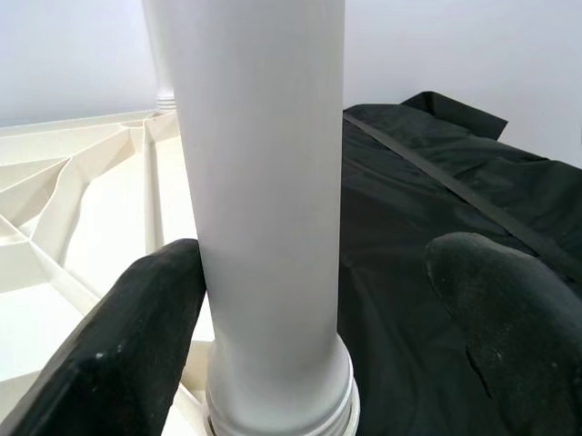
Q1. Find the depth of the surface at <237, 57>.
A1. Looking through the camera, the surface at <237, 57> is about 65 millimetres away.

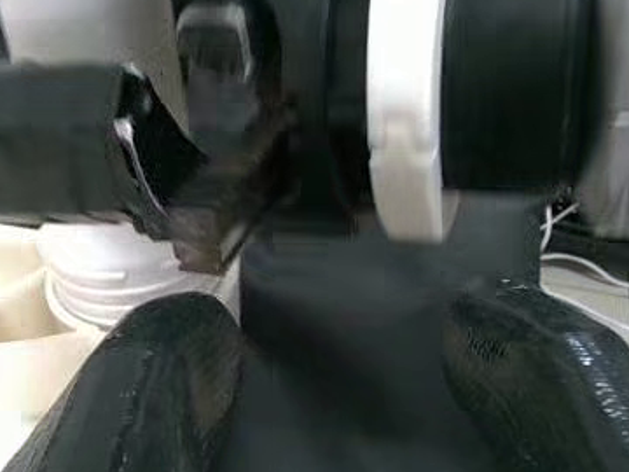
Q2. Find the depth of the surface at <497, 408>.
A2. Looking through the camera, the surface at <497, 408> is about 81 millimetres away.

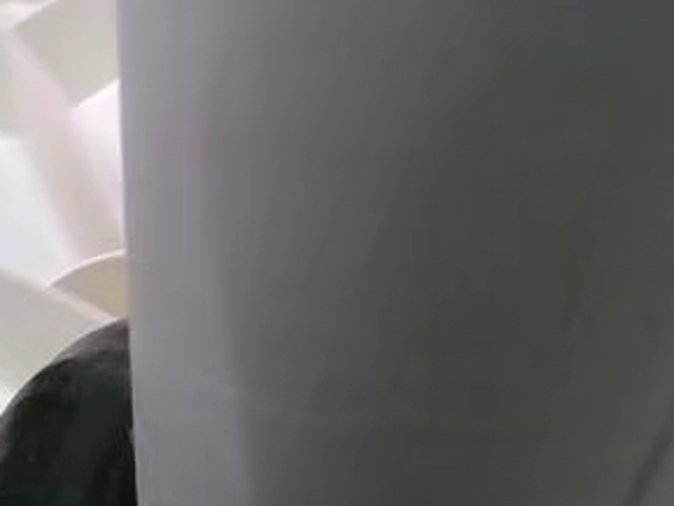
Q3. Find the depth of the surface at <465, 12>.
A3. Looking through the camera, the surface at <465, 12> is about 50 millimetres away.

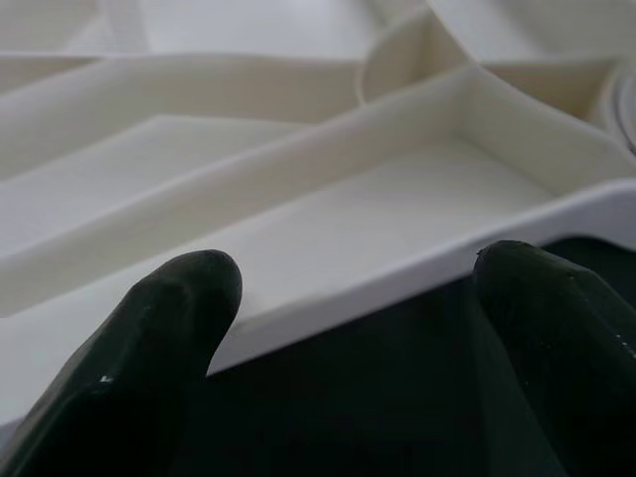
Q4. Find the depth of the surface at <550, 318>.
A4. Looking through the camera, the surface at <550, 318> is about 69 millimetres away.

